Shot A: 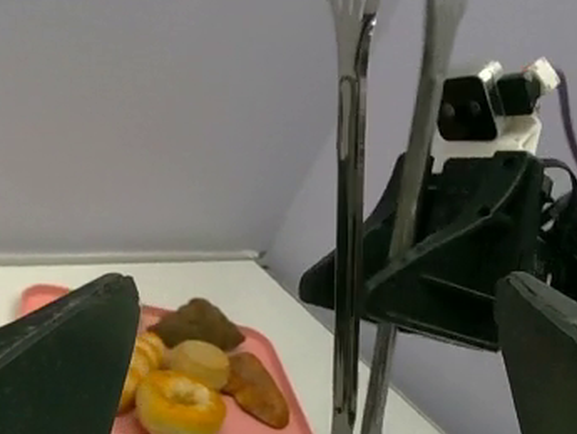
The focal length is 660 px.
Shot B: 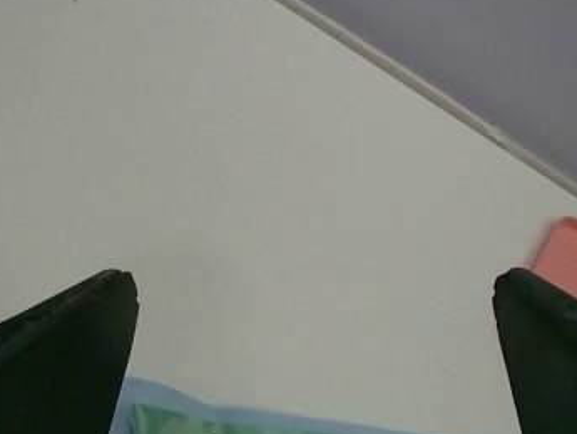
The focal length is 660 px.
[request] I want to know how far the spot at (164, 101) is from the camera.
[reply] 47cm
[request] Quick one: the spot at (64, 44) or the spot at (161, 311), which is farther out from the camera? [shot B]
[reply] the spot at (64, 44)
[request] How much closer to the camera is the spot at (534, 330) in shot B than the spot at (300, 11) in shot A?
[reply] 75cm
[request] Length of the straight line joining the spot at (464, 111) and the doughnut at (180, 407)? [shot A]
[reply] 38cm
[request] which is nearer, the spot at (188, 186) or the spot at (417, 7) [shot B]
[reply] the spot at (188, 186)
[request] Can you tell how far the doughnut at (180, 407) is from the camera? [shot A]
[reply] 60cm
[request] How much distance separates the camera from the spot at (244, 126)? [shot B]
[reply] 50cm
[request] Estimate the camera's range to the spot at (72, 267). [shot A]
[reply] 82cm
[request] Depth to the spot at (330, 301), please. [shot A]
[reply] 31cm
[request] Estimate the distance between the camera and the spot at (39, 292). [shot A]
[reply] 74cm
